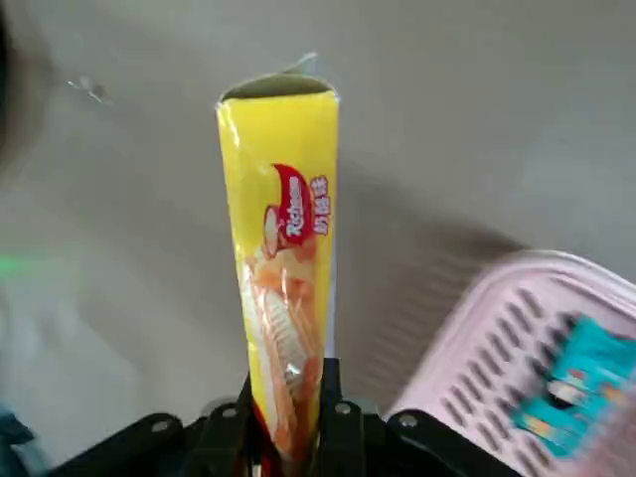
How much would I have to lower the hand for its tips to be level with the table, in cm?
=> Approx. 29 centimeters.
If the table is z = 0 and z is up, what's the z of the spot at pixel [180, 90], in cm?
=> Approx. 0 centimeters.
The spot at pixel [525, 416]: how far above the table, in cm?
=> Approx. 4 centimeters.
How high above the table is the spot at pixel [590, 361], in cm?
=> Approx. 3 centimeters.
